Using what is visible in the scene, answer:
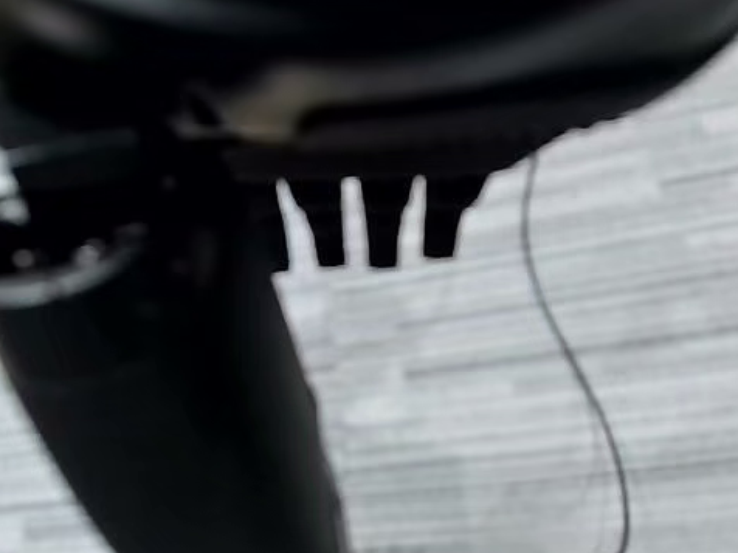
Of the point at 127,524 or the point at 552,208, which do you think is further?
the point at 552,208

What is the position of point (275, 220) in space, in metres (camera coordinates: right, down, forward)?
(-0.021, -0.012, 0.103)

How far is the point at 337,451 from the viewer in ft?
2.147

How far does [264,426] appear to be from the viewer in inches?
3.37

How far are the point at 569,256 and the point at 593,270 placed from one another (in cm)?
3.7

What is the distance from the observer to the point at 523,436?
23.94 inches

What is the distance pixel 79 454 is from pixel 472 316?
630 mm

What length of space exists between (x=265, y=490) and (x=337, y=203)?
66 millimetres

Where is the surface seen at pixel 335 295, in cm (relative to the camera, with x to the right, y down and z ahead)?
(-5.2, 2.9, 73.4)

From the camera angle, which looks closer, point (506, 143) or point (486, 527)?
point (506, 143)

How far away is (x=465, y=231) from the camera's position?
723 mm

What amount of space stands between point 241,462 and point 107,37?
69 millimetres

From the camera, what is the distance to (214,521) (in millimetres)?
89

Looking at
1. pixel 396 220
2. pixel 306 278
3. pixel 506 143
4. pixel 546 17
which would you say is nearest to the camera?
pixel 546 17

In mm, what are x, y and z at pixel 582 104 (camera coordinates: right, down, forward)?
(28, -22, 60)

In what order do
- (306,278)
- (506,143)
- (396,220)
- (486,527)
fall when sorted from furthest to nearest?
(306,278) > (486,527) > (396,220) > (506,143)

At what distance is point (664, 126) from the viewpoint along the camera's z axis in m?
0.695

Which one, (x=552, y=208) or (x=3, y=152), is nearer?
(x=3, y=152)

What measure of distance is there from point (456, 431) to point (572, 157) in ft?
1.475

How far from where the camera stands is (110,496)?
0.279ft

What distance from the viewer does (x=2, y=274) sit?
0.069 meters

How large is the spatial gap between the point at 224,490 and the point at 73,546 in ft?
2.663

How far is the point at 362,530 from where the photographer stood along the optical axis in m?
0.613
